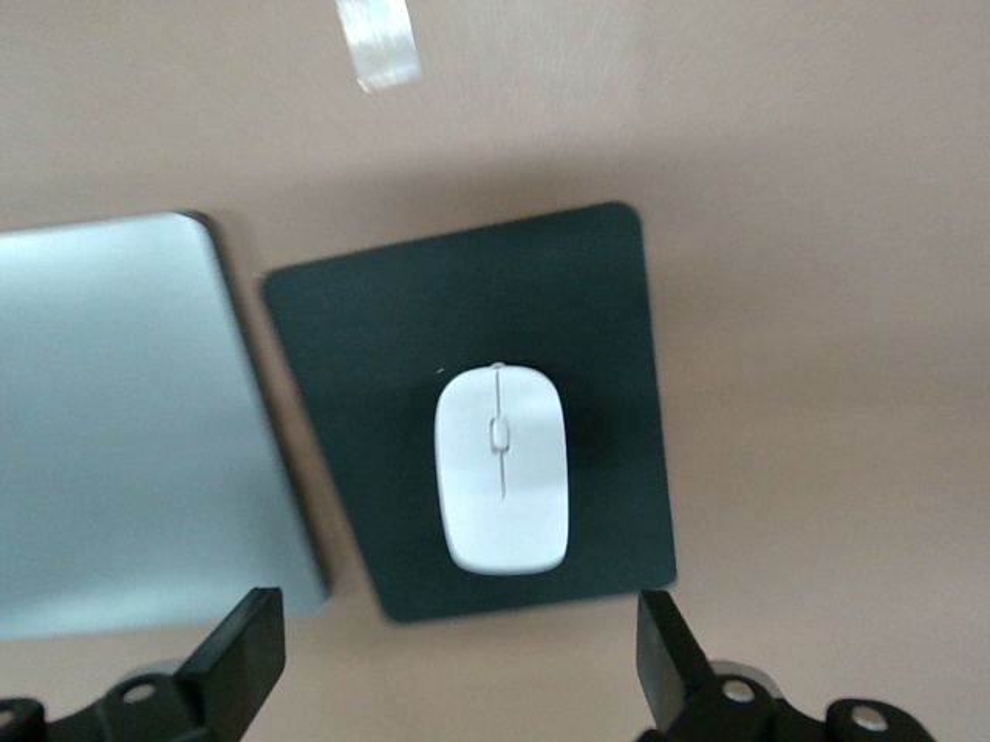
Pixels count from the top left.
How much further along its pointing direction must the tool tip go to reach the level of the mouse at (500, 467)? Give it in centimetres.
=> 10.9 cm
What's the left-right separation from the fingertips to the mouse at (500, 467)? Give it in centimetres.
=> Right 1.0 cm
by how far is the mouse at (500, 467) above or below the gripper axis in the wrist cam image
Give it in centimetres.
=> Up 1.2 cm
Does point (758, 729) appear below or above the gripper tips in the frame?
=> Below
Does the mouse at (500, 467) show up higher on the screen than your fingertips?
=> Yes
